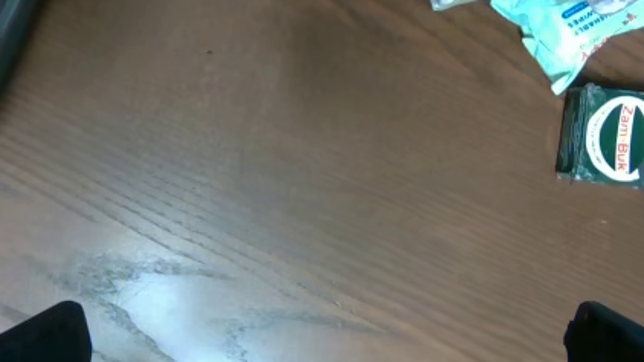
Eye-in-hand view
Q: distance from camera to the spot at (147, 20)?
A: 30.6 cm.
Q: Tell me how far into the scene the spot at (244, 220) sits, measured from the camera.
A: 32.3 cm.
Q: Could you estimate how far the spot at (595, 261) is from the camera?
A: 35.2 cm.
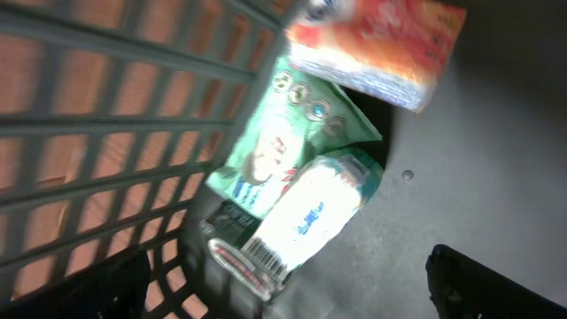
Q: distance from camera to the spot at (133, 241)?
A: 19.5 cm.
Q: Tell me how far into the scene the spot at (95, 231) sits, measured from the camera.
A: 15.9 cm.
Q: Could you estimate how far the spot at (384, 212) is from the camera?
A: 18.5 cm.
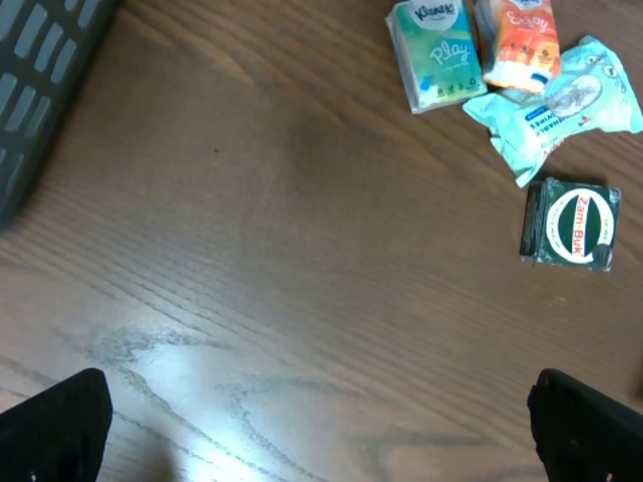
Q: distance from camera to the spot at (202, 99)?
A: 30.9 cm.
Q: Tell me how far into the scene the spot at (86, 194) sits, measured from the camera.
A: 30.1 cm.
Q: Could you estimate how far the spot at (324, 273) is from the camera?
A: 32.5 cm.
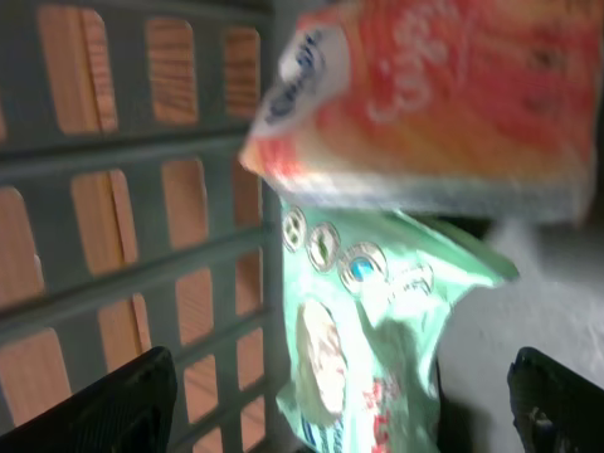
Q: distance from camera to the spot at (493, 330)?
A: 12.6 cm.
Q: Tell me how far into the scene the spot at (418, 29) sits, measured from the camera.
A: 7.9 cm.
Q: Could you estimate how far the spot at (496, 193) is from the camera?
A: 6.7 cm.
